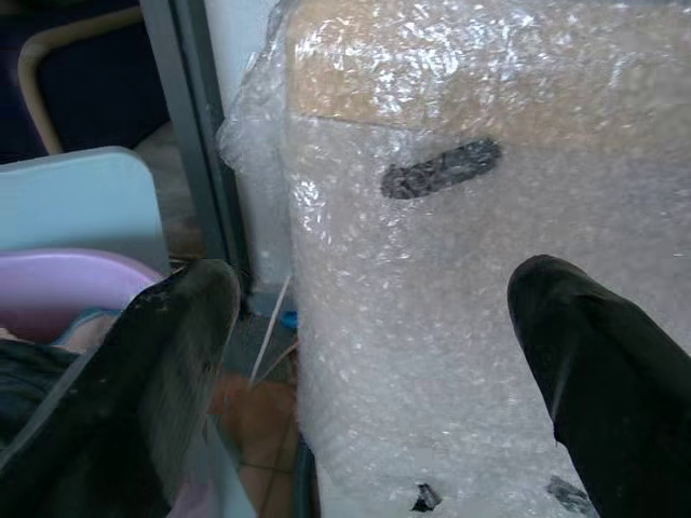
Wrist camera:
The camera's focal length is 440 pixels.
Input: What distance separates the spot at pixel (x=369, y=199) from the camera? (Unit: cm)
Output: That's 22.3cm.
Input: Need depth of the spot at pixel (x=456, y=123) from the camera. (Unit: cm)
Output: 19.5cm, roughly.
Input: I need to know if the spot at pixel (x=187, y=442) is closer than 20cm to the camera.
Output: Yes.
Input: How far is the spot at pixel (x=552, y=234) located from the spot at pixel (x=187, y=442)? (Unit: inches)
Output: That's roughly 7.3in.
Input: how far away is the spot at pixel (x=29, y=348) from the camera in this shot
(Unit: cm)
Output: 32.2cm or so.
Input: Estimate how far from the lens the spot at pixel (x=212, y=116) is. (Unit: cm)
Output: The depth is 76.7cm.
